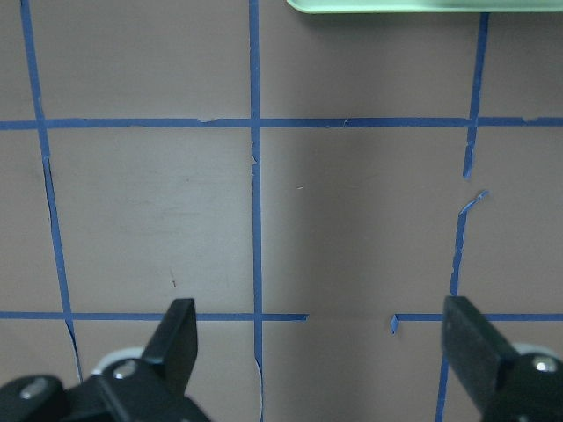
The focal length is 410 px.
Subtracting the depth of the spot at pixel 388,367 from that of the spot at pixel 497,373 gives -42 centimeters.
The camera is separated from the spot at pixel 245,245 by 48 centimeters.
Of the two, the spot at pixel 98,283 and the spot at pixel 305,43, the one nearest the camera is the spot at pixel 305,43.
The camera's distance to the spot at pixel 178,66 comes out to 44 centimeters.
